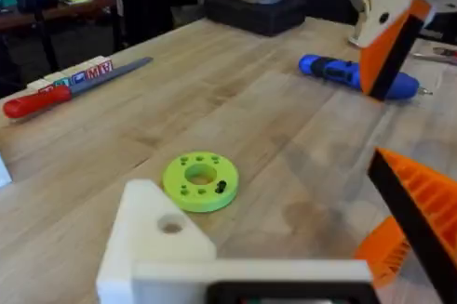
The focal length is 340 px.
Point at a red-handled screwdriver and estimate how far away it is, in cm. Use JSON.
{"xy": [23, 105], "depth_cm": 51.0}
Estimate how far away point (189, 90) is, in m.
0.60
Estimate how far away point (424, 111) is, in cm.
55.3
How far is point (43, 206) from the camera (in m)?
0.38
